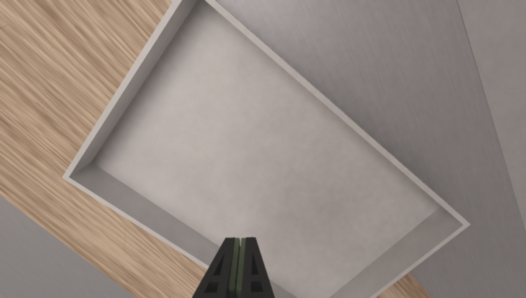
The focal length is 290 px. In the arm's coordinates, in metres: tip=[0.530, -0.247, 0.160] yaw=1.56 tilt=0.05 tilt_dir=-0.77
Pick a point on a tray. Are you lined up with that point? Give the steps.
Tray: pixel (255, 164)
Where the gripper would land: (254, 152)
Offset right in the picture ≈ 0.001 m
Offset up in the picture ≈ -0.011 m
Picture right, in the arm's axes = (cos(yaw), sin(yaw)) = (cos(1.56), sin(1.56)) = (0.011, 1.000)
Picture up, in the arm's axes = (-sin(yaw), cos(yaw)) = (-1.000, 0.011)
Move = offset right × picture right + offset up × picture up = 0.001 × (0.011, 1.000) + (-0.011) × (-1.000, 0.011) = (0.011, 0.001) m
Target = tip + move = (0.530, -0.247) + (0.011, 0.001) = (0.541, -0.246) m
Distance to move = √(0.011² + 0.001²) = 0.011 m
Lined up (within 0.02 m)? 0.011 < 0.02, so yes
